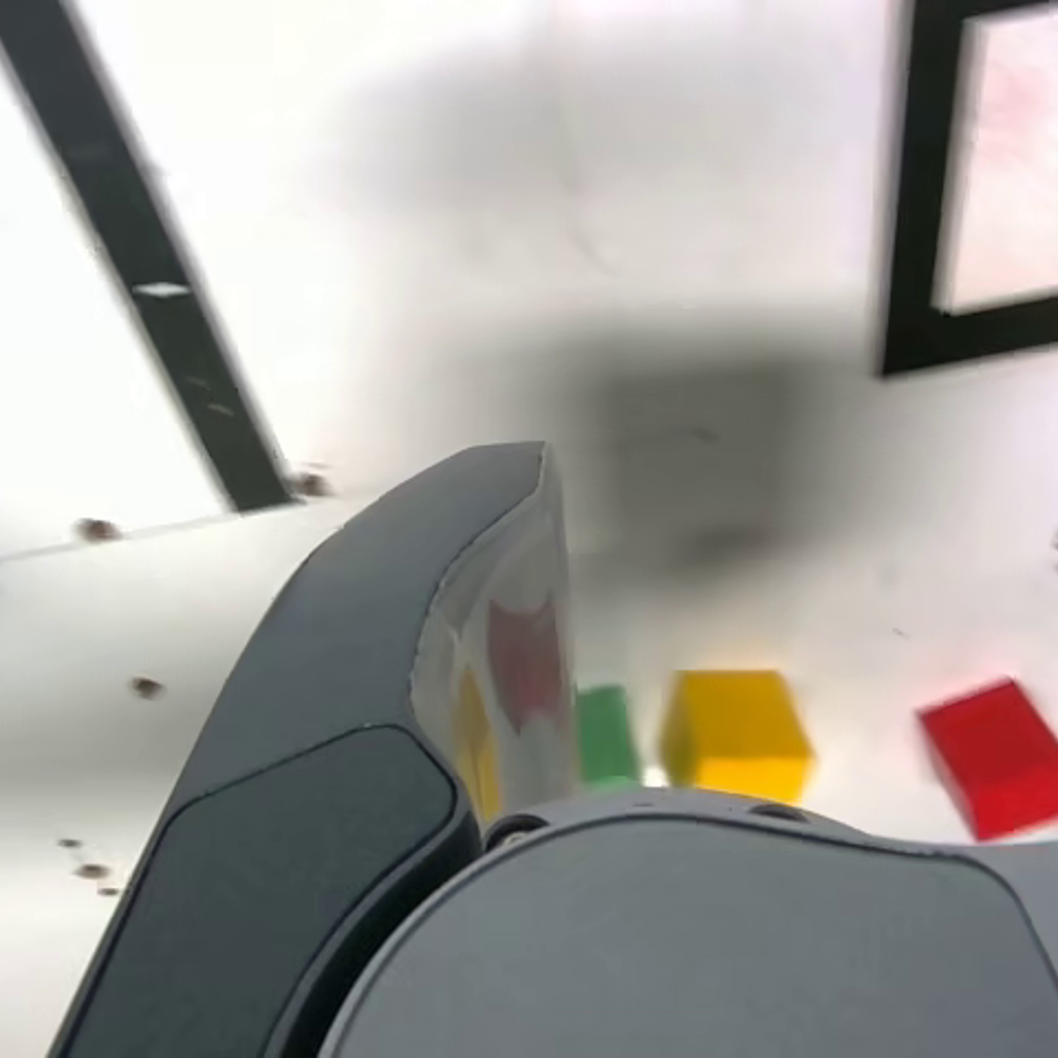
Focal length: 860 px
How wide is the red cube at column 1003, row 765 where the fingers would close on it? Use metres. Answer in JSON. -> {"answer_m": 0.042}
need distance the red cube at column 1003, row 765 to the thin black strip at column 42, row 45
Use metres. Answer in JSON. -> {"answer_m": 0.355}
